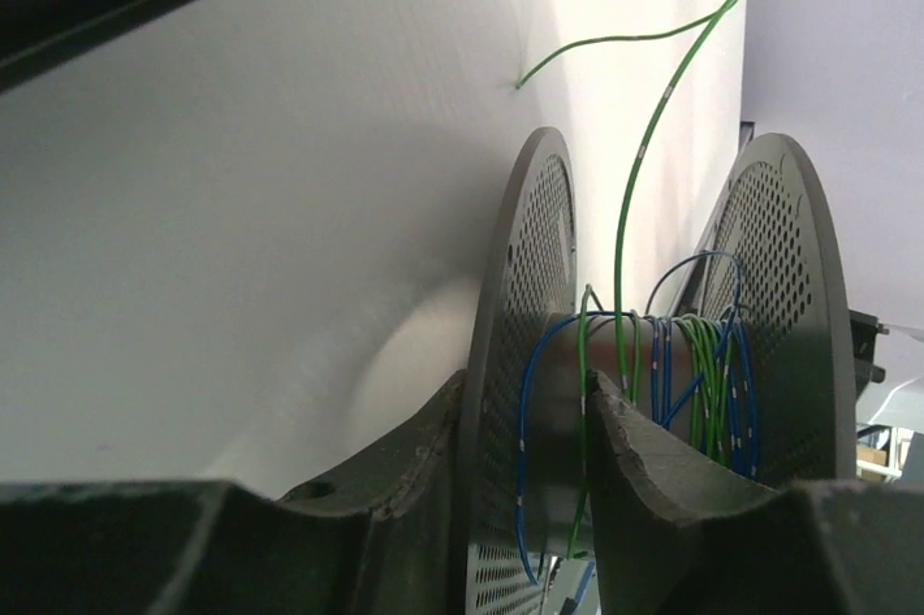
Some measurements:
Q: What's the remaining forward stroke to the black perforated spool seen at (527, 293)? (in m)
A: 0.018 meters
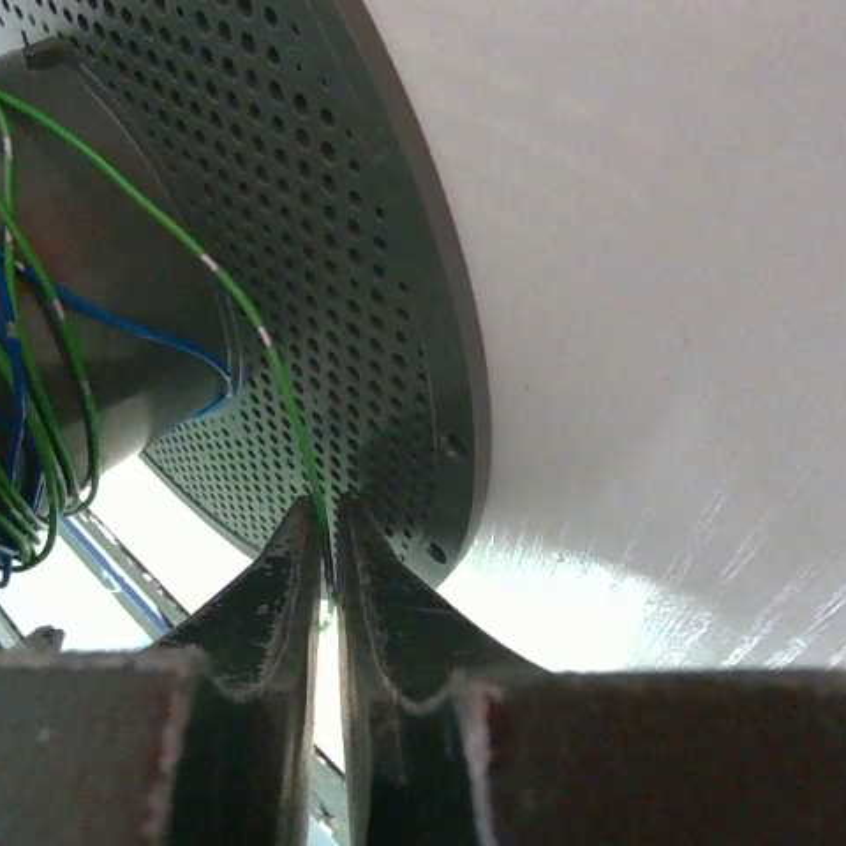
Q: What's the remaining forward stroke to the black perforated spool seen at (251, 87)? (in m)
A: 0.022 meters
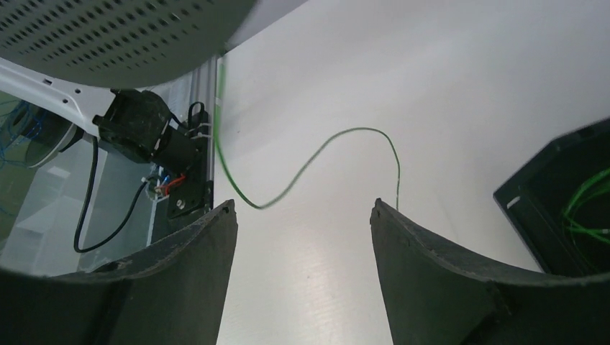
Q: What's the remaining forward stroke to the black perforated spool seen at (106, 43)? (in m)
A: 0.009 meters
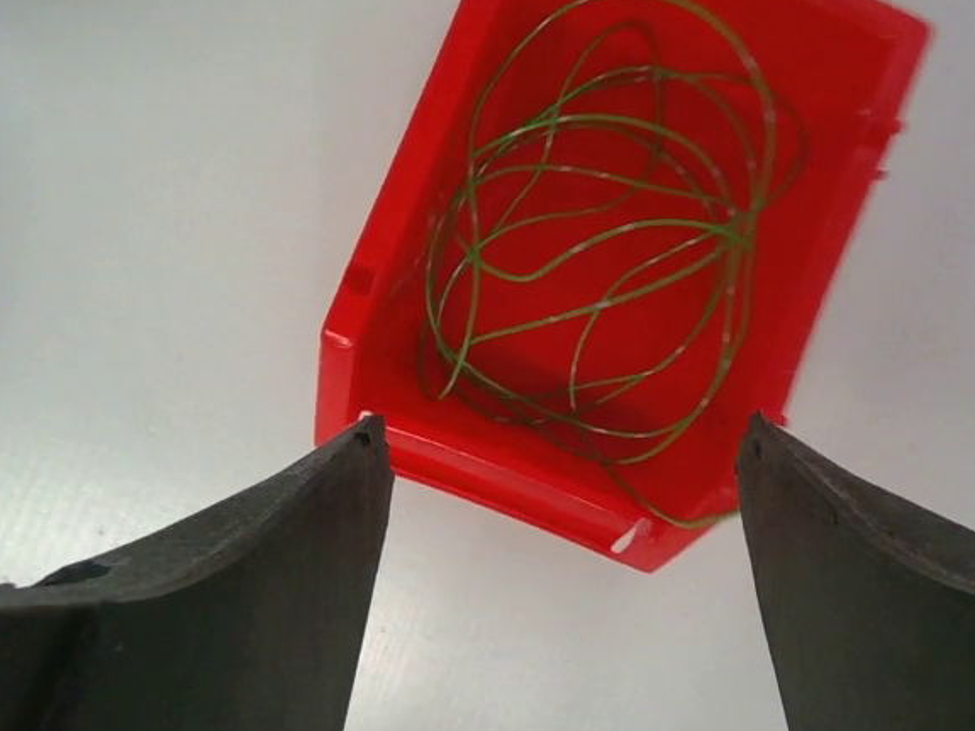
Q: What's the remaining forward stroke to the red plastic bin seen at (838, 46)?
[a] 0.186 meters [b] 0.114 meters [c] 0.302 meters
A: [b]
